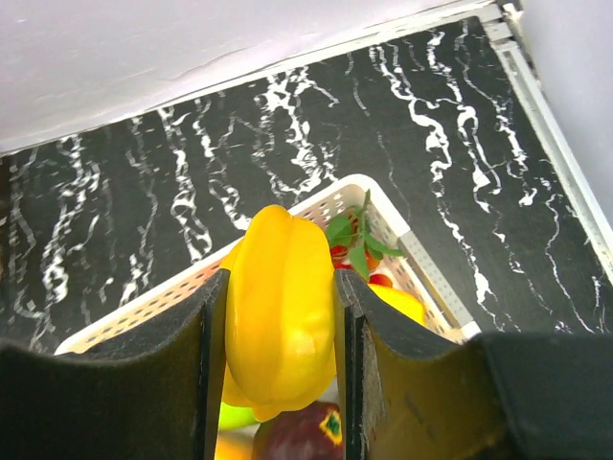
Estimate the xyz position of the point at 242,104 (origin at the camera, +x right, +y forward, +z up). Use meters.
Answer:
(-0.075, 0.441, 0.151)

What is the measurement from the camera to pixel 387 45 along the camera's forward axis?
1.442ft

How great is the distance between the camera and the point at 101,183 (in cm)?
43.4

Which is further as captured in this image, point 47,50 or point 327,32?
point 327,32

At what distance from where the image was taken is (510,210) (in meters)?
0.368

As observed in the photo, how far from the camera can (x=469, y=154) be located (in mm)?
389

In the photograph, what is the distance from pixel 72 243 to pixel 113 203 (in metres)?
0.063

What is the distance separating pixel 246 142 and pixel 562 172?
333 millimetres

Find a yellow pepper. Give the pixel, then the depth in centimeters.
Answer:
(283,316), 12.7 centimeters

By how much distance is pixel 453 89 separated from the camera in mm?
413

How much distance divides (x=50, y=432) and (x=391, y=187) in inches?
14.71

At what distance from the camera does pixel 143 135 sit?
44.5 cm

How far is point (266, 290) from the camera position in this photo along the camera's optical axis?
13.3 centimetres

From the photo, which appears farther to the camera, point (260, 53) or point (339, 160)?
point (260, 53)

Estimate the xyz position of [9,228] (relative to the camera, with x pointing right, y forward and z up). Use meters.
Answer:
(-0.345, 0.431, 0.006)

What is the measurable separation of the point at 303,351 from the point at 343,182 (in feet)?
0.676

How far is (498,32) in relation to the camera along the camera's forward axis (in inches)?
17.10

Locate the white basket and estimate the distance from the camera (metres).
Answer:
(421, 264), 0.281 metres

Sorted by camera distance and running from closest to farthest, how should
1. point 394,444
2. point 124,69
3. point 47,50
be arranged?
point 394,444
point 47,50
point 124,69
